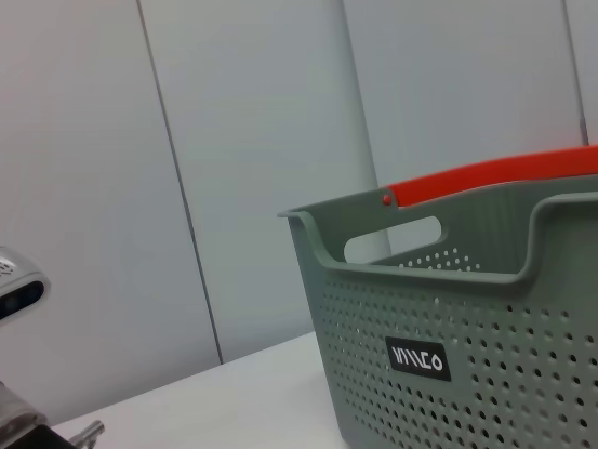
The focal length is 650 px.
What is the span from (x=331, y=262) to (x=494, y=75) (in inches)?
12.86

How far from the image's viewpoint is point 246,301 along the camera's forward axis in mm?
894

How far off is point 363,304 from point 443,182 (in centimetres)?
22.7

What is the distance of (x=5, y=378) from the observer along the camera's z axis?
774 millimetres

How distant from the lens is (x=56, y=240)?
0.797m

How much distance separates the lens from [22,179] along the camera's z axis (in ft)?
2.557

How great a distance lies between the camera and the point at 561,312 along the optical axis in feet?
0.963

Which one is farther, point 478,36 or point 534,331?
point 478,36

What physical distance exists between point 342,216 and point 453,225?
120 mm

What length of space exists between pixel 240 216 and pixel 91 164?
0.201m

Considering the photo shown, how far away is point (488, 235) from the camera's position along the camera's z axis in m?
0.618

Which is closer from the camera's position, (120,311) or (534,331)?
(534,331)

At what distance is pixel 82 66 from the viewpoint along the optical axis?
2.630ft

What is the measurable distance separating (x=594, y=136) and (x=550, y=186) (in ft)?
0.178

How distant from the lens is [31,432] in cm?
46.5

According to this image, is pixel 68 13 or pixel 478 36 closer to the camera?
pixel 478 36

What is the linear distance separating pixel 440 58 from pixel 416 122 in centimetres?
9.3

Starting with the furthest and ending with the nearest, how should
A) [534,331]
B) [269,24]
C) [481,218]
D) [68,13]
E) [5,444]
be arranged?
[269,24] → [68,13] → [481,218] → [5,444] → [534,331]

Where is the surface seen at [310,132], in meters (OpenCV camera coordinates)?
(0.017, -0.129, 0.917)

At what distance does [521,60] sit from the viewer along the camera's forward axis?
2.045 feet

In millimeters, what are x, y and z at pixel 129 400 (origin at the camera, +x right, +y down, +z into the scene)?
(-196, 204, 768)

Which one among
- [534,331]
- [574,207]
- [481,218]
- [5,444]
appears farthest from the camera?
[481,218]

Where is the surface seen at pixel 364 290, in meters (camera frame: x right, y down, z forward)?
(0.043, 0.043, 0.423)
